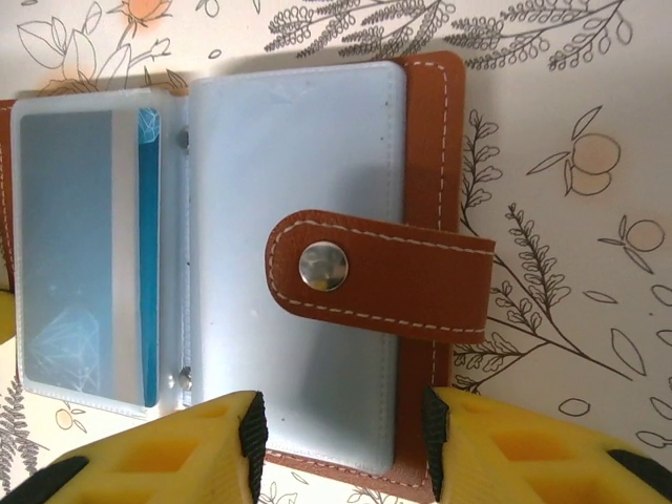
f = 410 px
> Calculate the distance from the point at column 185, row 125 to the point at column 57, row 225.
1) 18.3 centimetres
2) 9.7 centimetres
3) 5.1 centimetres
3)
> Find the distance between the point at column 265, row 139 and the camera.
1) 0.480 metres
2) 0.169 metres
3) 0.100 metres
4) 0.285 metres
3)
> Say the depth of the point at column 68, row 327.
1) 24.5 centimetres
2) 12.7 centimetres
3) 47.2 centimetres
2)
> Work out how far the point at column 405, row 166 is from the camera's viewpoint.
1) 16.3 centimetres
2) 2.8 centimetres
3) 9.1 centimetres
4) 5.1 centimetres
3)
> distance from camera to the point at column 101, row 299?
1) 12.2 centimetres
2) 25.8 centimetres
1)
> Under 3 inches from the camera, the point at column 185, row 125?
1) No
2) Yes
1)
